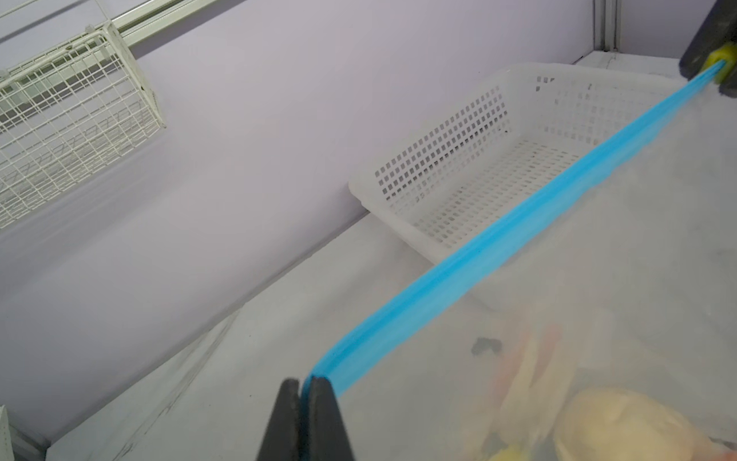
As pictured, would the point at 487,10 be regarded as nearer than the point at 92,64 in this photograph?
No

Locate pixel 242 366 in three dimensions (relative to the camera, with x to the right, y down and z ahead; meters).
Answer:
(-0.170, 0.167, 0.512)

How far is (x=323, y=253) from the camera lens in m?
0.615

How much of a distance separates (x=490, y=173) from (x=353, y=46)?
0.277 meters

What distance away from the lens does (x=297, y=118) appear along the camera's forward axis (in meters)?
0.539

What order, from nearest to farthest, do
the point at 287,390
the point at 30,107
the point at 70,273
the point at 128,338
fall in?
the point at 287,390 → the point at 30,107 → the point at 70,273 → the point at 128,338

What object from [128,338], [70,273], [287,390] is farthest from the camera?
[128,338]

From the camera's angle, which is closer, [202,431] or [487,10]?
[202,431]

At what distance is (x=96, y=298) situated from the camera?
490 millimetres

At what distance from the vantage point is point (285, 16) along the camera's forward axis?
0.467 metres

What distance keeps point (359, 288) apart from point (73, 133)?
397 mm

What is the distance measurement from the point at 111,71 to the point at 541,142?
0.607m

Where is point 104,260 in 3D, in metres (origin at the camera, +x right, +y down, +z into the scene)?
(-0.355, 0.040, 0.476)

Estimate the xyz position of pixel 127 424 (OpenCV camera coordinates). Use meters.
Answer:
(-0.320, 0.239, 0.496)

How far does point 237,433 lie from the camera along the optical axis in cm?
45.2

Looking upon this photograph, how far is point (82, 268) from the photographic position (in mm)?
465

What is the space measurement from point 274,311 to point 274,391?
0.112 m

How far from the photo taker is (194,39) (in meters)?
0.419

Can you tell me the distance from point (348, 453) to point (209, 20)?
0.479 meters

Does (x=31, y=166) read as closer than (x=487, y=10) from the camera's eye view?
Yes

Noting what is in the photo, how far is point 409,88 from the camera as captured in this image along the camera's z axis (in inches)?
24.58

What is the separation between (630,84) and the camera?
513 millimetres

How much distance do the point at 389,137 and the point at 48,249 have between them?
0.511 metres
